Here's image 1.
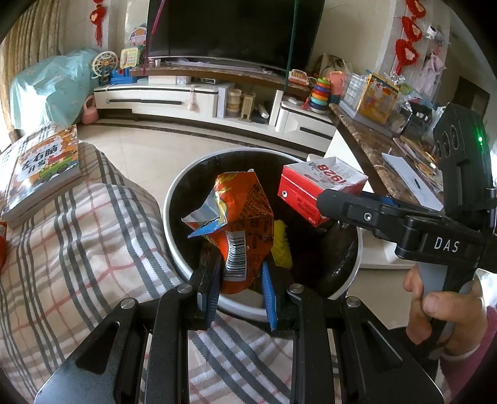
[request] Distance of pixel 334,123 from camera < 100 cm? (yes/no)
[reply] yes
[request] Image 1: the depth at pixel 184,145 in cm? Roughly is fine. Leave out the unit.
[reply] 113
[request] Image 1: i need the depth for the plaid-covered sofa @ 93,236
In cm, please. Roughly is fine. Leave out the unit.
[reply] 14
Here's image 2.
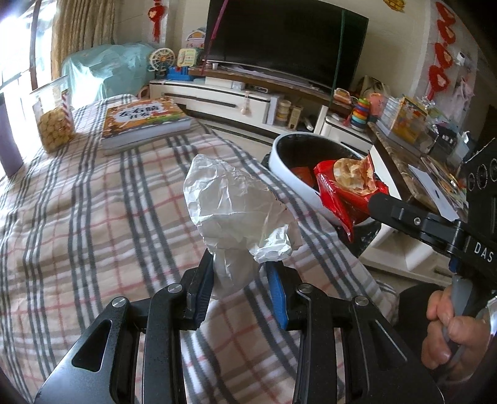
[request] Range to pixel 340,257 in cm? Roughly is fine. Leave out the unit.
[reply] 17
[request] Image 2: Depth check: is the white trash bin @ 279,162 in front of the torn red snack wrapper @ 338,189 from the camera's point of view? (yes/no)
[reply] no
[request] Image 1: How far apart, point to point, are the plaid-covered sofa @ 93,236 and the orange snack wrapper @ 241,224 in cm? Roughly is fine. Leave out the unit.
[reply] 15
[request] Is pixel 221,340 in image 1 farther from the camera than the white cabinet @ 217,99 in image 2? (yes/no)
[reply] no
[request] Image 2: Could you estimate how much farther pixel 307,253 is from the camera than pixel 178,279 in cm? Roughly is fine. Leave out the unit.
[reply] 3
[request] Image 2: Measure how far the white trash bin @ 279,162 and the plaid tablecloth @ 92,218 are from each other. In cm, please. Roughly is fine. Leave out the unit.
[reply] 23
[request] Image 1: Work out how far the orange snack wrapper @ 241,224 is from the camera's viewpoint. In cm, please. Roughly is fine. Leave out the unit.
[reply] 9
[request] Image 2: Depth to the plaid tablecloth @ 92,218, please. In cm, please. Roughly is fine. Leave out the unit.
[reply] 17
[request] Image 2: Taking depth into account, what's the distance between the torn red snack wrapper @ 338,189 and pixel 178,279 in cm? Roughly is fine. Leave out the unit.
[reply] 15
